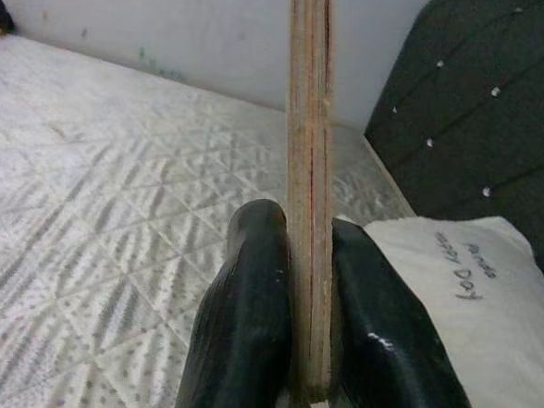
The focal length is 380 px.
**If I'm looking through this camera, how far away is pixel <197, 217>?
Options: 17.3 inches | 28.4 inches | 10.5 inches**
28.4 inches

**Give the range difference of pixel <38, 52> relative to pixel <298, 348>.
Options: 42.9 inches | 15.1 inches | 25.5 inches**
42.9 inches

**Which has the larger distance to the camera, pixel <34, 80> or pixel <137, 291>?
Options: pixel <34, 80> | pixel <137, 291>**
pixel <34, 80>

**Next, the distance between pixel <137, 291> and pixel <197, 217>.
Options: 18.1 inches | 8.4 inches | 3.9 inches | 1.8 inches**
8.4 inches

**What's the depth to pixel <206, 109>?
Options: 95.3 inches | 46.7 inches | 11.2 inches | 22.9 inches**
46.7 inches

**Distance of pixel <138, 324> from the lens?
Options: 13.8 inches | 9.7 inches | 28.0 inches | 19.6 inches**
19.6 inches

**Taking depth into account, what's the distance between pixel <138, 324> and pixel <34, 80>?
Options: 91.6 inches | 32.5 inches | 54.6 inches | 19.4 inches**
32.5 inches

